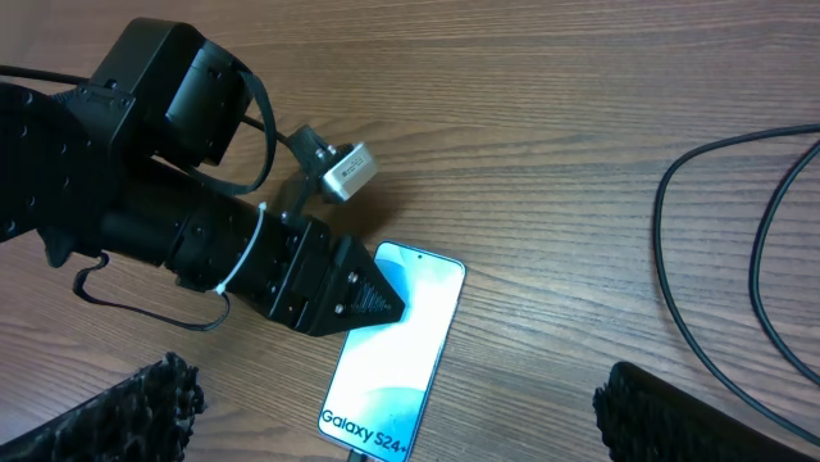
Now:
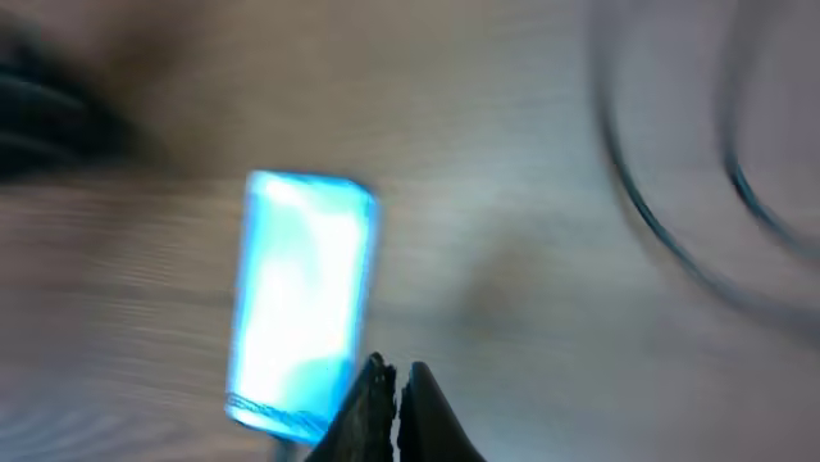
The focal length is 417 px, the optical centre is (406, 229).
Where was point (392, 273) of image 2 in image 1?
[476, 338]
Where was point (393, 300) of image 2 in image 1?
[473, 359]
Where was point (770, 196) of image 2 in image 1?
[793, 340]
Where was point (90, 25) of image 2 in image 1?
[294, 121]
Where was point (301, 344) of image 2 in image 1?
[396, 377]
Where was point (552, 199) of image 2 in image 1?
[611, 306]
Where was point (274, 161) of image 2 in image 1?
[403, 236]
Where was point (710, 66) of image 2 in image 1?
[747, 231]
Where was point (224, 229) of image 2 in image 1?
hidden
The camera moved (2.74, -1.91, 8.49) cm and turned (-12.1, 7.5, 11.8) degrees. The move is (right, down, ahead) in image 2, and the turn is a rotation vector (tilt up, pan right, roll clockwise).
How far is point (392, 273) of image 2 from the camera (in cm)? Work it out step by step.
Same point in image 1: (476, 338)
Lens distortion: small
Corrected for the turn = (476, 338) rotated by (12.1, -7.5, -11.8) degrees = (431, 237)
Disparity in x = 431 - 392 = 39 px
Pixels from centre = 431 - 406 = 25 px
Depth = (focal length · move right - pixels from centre · move ahead) / disparity = (417 · 2.74 - 25 · 8.49) / 39 = (1142.58 - 212.25) / 39 = 930.33 / 39 = 23.9 cm
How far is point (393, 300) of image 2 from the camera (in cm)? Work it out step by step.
Same point in image 1: (473, 359)
Lens distortion: small
Corrected for the turn = (473, 359) rotated by (12.1, -7.5, -11.8) degrees = (432, 256)
Disparity in y = 256 - 300 = -44 px
Pixels from centre = 256 - 229 = 27 px
Depth = (focal length · move down - pixels from centre · move ahead) / disparity = (417 · (-1.91) - 27 · 8.49) / (-44) = (-796.47 - 229.23) / (-44) = -1025.7 / (-44) = 23.3 cm
